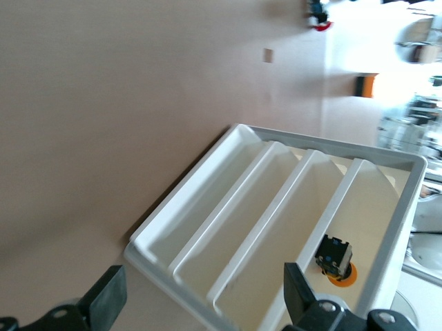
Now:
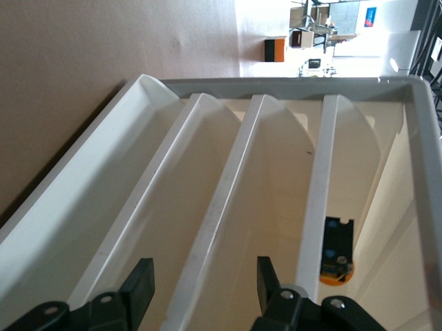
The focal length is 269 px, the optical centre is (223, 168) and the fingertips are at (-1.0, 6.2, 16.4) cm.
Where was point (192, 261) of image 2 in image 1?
[246, 241]
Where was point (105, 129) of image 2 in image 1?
[212, 158]
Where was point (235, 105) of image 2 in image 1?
[297, 151]
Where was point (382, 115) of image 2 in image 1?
[399, 177]
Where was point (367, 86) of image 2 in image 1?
[386, 157]
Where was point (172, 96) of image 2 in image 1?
[257, 138]
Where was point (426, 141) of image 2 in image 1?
[399, 206]
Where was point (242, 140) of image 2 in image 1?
[291, 179]
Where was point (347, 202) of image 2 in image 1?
[369, 232]
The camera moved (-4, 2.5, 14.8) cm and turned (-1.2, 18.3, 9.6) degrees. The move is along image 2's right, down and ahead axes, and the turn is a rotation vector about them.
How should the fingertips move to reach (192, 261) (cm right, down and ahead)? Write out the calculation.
In image 1: (246, 241)
Lens distortion: small
With the camera's turn undone = (246, 241) rotated by (1.2, -18.3, -9.6) degrees = (171, 239)
Parallax in y = 239 - 261 = -22 px
Pixels from centre = 239 - 168 = 71 px
Depth = (focal length * move down - pixels from centre * move ahead) / parallax = (269 * 2.5 - 71 * 14.8) / (-22) = (672.5 - 1050.8) / (-22) = -378.3 / (-22) = 17.2 cm
Right of the camera = (x - centre x) * depth / focal length = (192 - 223) * 17.2 / 269 = -2.0 cm
Down from the camera = (y - centre y) * depth / focal length = (261 - 168) * 17.2 / 269 = 5.9 cm
Offset = (right, down, depth) - fingertips = (-2.0, 5.9, 17.2) - (-1.0, 6.2, 16.4) = (-1.0, -0.3, 0.8) cm
Between the fingers? maybe
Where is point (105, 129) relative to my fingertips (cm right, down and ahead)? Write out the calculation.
In image 1: (212, 158)
Lens distortion: small
With the camera's turn undone = (212, 158) rotated by (1.2, -18.3, -9.6) degrees = (120, 161)
Parallax in y = 161 - 129 = 32 px
Pixels from centre = 161 - 168 = -7 px
Depth = (focal length * move down - pixels from centre * move ahead) / parallax = (269 * 2.5 - (-7) * 14.8) / 32 = (672.5 - (-103.6)) / 32 = 776.1 / 32 = 24.3 cm
Right of the camera = (x - centre x) * depth / focal length = (105 - 223) * 24.3 / 269 = -10.7 cm
Down from the camera = (y - centre y) * depth / focal length = (129 - 168) * 24.3 / 269 = -3.5 cm
Offset = (right, down, depth) - fingertips = (-10.7, -3.5, 24.3) - (-1.0, 6.2, 16.4) = (-9.7, -9.7, 7.9) cm
Between the fingers? no
